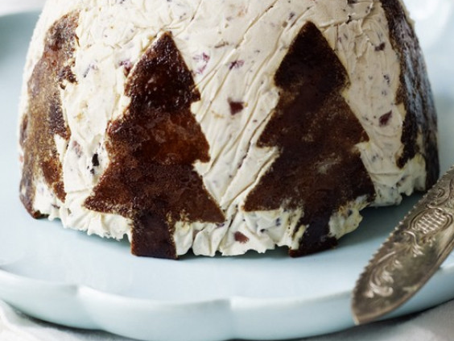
The z-distance from the camera to the christmas bombe dessert located at (223, 72) is 30.2 in.
The z-distance from the camera to the spot at pixel (379, 30) is 31.6 in.
The z-distance from the camera to the spot at pixel (175, 175) is 30.5 in.
The z-distance from the camera to the spot at pixel (139, 114) is 30.3 in.
